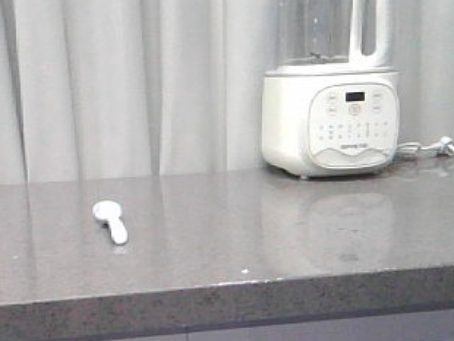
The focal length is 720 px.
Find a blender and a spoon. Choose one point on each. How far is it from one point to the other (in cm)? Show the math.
Blender: pixel (328, 95), depth ≈ 111.5 cm
Spoon: pixel (107, 210), depth ≈ 94.7 cm
Difference in the image plane ≈ 37.8 cm
Depth difference = 111.5 - 94.7 = 16.8 cm
Total distance = sqrt(difference in the image plane^2 + depth difference^2) = sqrt(37.8^2 + 16.8^2) = 41.4 cm
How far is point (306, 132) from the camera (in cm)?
113.0
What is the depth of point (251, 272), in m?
0.717
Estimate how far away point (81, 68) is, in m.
1.263
